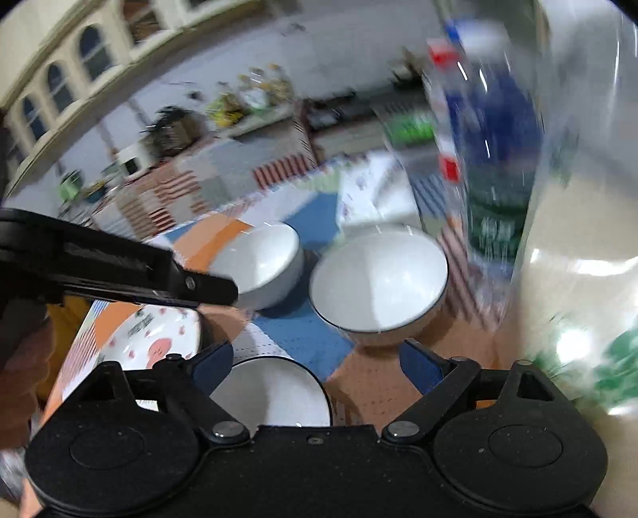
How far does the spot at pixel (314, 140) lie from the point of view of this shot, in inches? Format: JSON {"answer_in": 48}
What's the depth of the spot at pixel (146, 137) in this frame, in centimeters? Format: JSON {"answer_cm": 139}
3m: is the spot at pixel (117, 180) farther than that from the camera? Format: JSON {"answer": false}
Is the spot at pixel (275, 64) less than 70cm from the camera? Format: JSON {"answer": false}
